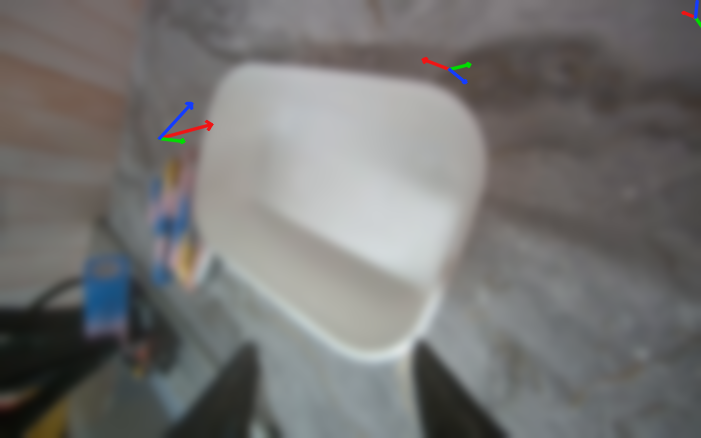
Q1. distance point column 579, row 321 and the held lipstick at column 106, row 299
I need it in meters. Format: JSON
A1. {"value_m": 0.289}

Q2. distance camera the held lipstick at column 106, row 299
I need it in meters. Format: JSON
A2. {"value_m": 0.144}

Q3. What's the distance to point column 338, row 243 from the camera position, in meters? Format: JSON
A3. {"value_m": 0.240}

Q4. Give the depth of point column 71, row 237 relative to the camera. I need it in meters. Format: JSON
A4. {"value_m": 0.562}

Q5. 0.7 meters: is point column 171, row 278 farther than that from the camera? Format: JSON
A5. {"value": false}

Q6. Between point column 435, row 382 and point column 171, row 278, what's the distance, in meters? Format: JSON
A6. {"value_m": 0.452}

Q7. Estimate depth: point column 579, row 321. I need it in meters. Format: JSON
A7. {"value_m": 0.155}

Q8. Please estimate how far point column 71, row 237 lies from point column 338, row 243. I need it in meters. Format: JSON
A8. {"value_m": 0.690}

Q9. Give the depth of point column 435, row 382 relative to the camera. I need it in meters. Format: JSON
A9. {"value_m": 0.075}

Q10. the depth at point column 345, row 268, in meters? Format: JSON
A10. {"value_m": 0.236}

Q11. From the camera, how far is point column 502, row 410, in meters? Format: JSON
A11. {"value_m": 0.174}

